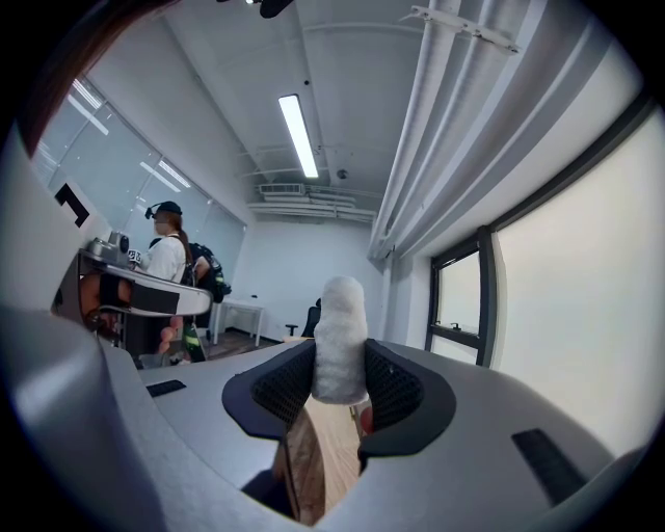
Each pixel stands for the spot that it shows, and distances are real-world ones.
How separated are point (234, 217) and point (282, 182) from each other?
127.9 centimetres

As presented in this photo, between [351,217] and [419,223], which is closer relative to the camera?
[419,223]

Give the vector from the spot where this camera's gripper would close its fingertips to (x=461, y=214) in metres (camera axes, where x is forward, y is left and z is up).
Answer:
(0.823, -0.890, 0.410)

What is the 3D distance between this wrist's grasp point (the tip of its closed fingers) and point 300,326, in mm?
3027

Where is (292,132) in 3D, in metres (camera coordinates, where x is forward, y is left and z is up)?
(1.448, 0.531, 1.512)

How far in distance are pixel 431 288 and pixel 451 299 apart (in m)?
0.341

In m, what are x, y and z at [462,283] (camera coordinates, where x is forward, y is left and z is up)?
(1.266, -1.184, -0.181)

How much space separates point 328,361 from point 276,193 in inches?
126.37

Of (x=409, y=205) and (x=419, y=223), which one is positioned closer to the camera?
(x=409, y=205)

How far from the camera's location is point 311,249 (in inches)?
124.16

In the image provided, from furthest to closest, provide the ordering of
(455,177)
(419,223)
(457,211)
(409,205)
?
(419,223) → (409,205) → (457,211) → (455,177)

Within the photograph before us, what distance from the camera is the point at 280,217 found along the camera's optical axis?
3.412m

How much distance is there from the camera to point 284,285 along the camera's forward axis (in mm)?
3017

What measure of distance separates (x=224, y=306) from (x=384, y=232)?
3.432 meters

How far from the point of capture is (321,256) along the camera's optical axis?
310.6 cm

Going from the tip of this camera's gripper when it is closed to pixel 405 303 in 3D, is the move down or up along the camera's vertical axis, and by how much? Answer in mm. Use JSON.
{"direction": "down", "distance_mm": 468}

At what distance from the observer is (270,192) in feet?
8.927

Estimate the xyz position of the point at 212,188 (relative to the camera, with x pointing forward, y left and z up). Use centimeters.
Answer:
(204.9, 210.6, 126.3)

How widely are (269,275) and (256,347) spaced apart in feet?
4.628

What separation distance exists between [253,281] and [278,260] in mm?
726

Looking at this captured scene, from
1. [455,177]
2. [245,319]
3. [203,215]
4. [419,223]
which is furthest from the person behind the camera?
[245,319]

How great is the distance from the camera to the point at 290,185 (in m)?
2.658

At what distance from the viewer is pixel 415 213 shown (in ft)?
4.383

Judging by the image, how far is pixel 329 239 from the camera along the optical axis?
3179mm

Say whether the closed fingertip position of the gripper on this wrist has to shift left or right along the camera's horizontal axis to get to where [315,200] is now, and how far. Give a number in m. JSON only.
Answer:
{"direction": "left", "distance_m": 0.433}

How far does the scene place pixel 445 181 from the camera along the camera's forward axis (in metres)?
0.950

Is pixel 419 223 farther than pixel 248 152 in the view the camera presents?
No
